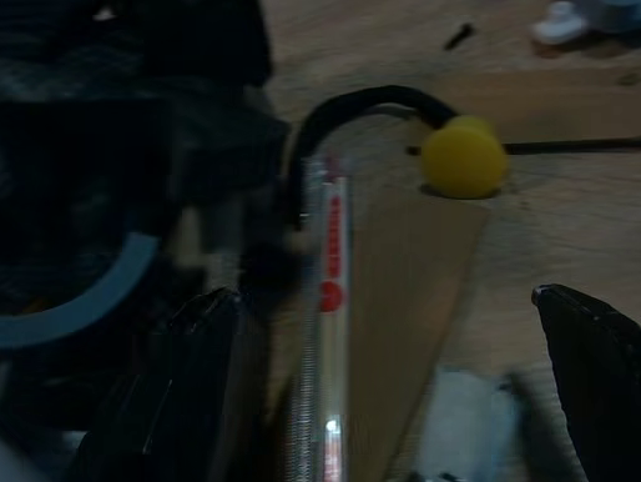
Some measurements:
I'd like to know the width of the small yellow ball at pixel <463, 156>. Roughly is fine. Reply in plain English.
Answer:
Edge to edge, the small yellow ball at pixel <463, 156> spans 3 centimeters.
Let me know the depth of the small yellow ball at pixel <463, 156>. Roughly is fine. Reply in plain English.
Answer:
The camera depth at the small yellow ball at pixel <463, 156> is 18 centimeters.
